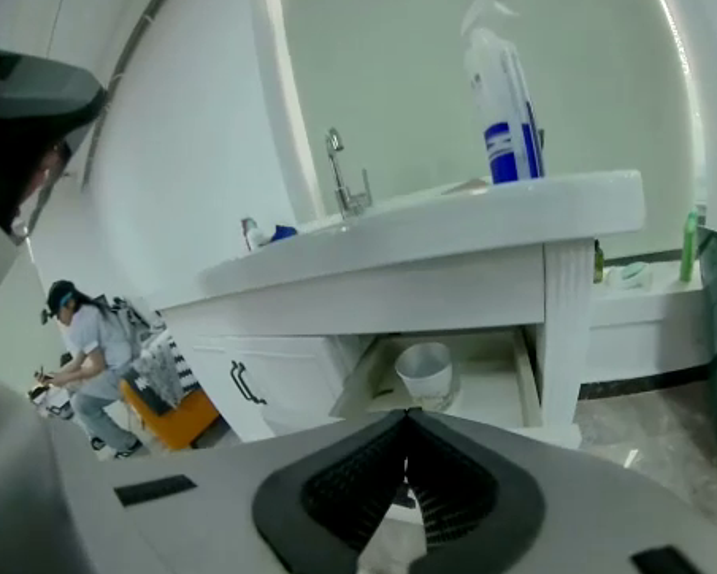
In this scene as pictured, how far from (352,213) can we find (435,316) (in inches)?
20.56

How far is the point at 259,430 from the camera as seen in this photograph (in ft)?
2.216

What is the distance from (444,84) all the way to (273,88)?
649 mm

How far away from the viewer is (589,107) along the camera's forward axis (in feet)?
1.404

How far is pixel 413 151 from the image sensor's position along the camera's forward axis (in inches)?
29.85

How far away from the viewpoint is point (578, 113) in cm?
45.6

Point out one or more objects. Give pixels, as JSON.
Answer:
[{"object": "white cup", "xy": [421, 370]}]

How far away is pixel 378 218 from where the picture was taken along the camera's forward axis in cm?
20.7

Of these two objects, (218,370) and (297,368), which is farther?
(218,370)

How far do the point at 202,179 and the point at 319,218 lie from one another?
0.658m

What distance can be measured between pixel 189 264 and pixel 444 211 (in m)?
1.665

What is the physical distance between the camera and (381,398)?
365 mm

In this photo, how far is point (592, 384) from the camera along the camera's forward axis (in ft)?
1.974

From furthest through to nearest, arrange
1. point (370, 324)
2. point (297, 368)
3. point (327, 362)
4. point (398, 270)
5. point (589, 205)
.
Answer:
point (297, 368) → point (327, 362) → point (370, 324) → point (398, 270) → point (589, 205)

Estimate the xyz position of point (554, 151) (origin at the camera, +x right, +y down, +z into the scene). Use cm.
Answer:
(60.9, -45.5, 54.3)

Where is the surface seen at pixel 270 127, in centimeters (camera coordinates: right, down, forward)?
(-34.3, -57.9, 78.8)

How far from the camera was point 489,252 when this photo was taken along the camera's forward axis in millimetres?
199

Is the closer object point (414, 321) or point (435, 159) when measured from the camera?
point (414, 321)
